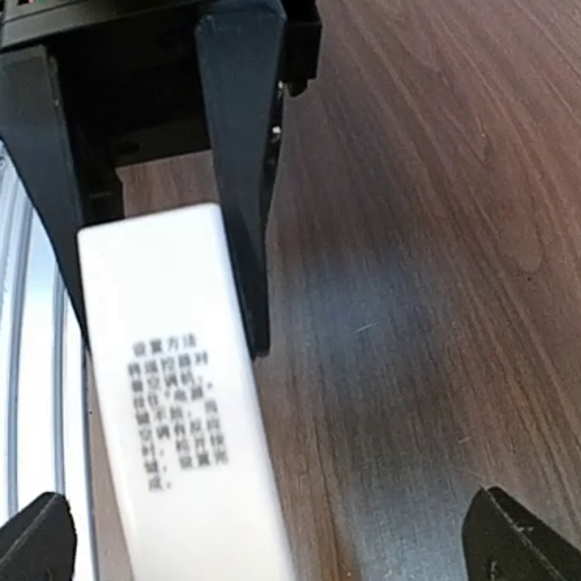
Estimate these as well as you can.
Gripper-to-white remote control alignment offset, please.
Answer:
Left 16 mm; up 28 mm.
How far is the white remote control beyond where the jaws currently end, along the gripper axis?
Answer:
5 mm.
